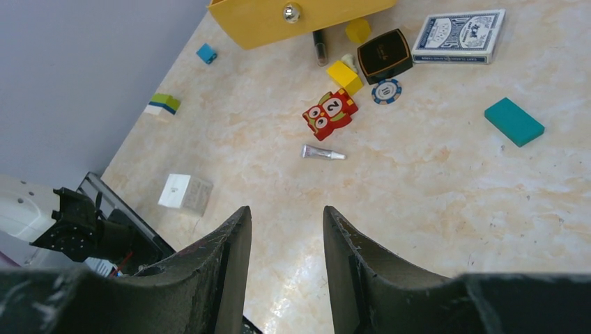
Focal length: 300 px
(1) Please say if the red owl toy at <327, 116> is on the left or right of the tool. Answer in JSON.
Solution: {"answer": "right"}
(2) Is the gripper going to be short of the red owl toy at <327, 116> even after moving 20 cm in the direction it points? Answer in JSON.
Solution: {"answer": true}
